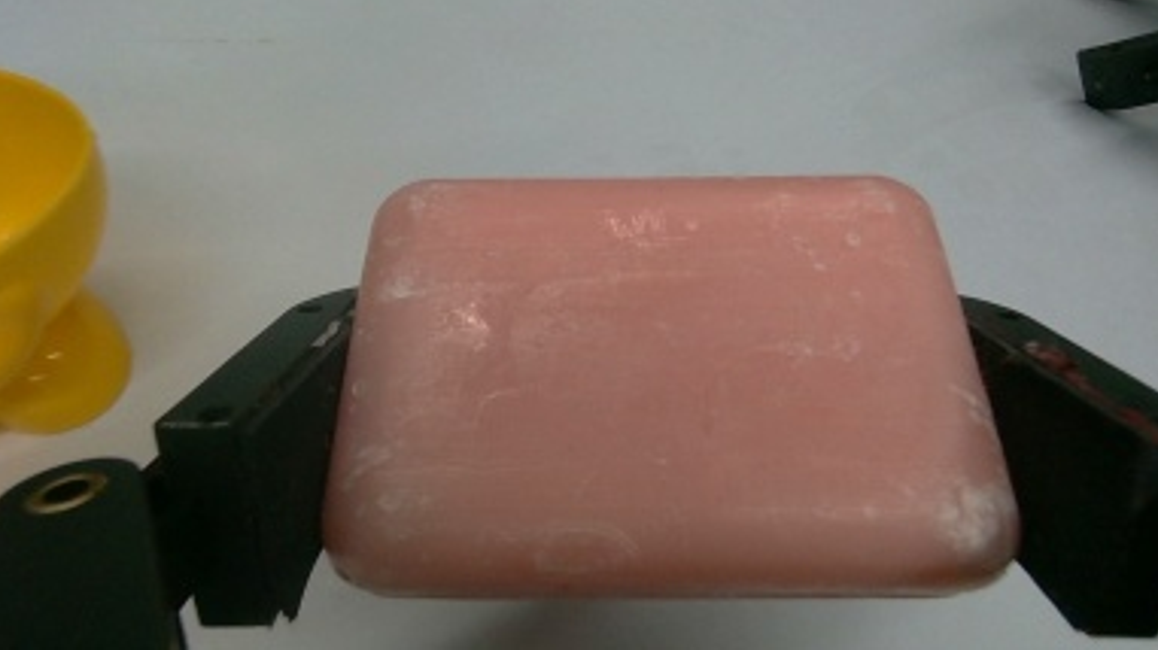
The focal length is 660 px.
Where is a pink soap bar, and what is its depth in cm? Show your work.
Pixel: (664, 414)
Endpoints: (344, 385), (980, 385)
Span in the image = 980 − 344 = 636 px
Physical span ≈ 7.1 cm
Distance from the camera = focal length × physical span / span in the image = 660 × 7.1 / 636 = 7.4 cm
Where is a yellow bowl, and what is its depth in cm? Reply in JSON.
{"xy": [31, 347], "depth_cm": 11.9}
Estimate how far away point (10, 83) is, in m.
0.128
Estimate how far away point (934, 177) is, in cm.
20.8
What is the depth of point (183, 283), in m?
0.168
